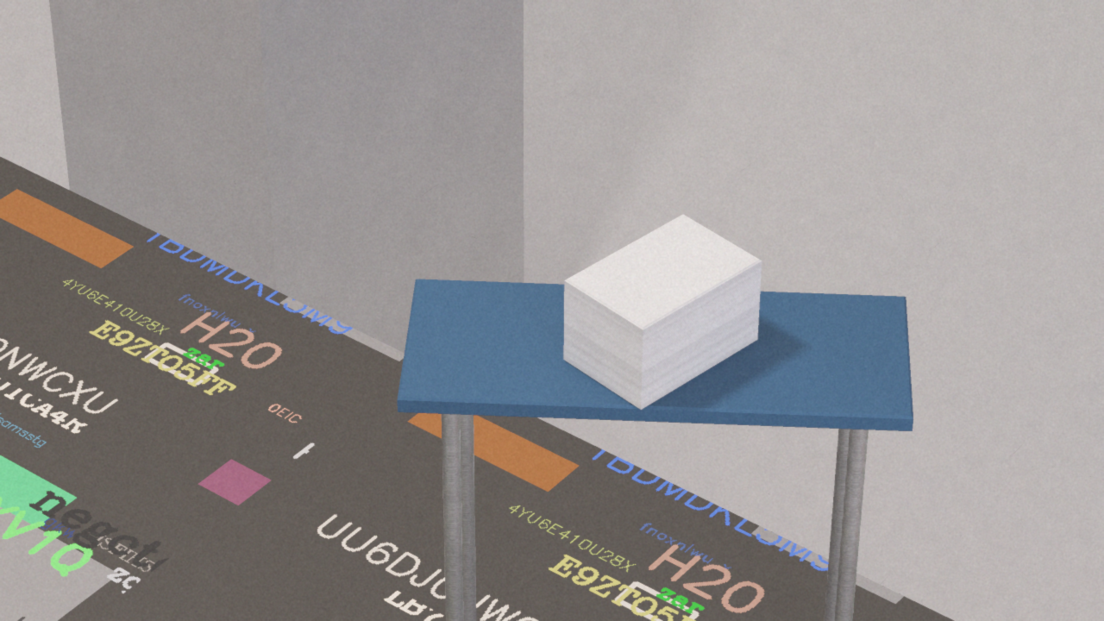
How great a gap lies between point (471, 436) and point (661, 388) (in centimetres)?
13.2

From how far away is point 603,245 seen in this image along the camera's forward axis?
2799 mm

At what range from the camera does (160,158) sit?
229.8 cm

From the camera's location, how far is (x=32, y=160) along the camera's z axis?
2.904 meters

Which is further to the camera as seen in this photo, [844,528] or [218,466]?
[218,466]

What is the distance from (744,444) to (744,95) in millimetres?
532

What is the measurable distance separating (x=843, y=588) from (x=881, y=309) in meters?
0.116

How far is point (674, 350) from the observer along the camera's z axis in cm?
121.7

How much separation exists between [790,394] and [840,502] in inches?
4.78

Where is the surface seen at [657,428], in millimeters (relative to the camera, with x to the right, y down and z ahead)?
(88, 98, 2590)

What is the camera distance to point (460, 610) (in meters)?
1.298

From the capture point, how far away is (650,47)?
10.061 feet

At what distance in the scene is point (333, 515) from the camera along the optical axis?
4.886 feet

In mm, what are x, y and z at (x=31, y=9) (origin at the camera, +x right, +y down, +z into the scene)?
(-523, -303, 3120)

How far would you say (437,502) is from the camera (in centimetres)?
149.7

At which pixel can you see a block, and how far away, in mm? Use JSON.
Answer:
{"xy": [661, 310], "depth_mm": 1204}

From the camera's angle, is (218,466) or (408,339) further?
(218,466)
